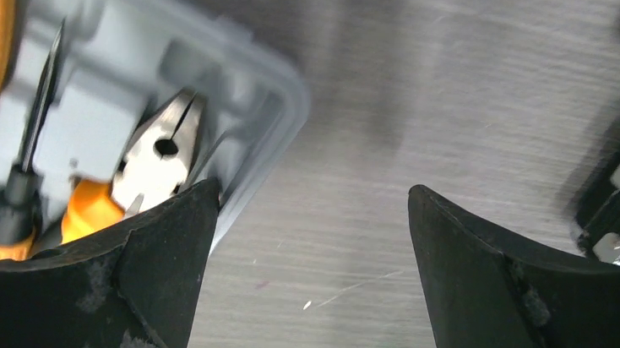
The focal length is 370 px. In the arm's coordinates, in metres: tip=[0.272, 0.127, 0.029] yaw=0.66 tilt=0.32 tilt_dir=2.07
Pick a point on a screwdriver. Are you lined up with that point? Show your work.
Screwdriver: pixel (10, 215)
Going straight down, the gripper lands at: (310, 160)
Offset right in the picture ≈ -0.124 m
Offset up in the picture ≈ -0.009 m
Picture right, in the arm's axes = (cos(yaw), sin(yaw)) = (cos(0.66), sin(0.66)) = (0.790, 0.613)
Picture up, in the arm's axes = (-sin(yaw), cos(yaw)) = (-0.613, 0.790)
Move = offset right × picture right + offset up × picture up = -0.124 × (0.790, 0.613) + (-0.009) × (-0.613, 0.790) = (-0.092, -0.083) m
Goal = tip + move = (0.272, 0.127) + (-0.092, -0.083) = (0.180, 0.044) m
Distance to move = √((-0.092)² + (-0.083)²) = 0.124 m
Lined up (within 0.02 m)? 0.124 ≥ 0.02, so no
